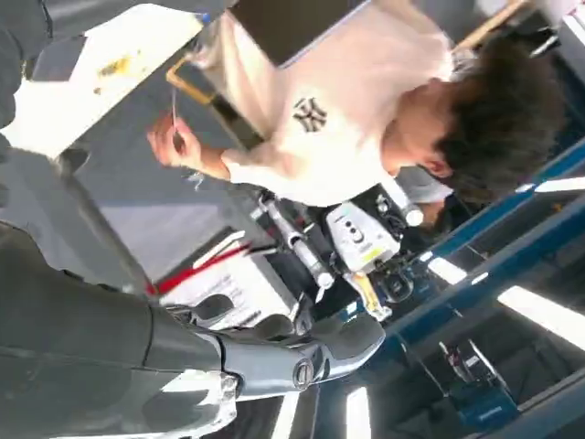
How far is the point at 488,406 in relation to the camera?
1948 millimetres

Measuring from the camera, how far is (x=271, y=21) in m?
0.262

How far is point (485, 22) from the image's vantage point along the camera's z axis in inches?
94.05

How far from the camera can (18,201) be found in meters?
1.381

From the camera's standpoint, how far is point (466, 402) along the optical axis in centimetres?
198.7

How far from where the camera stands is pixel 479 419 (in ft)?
6.381

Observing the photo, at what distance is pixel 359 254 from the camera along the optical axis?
209.4 centimetres

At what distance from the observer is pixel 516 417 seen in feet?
6.604
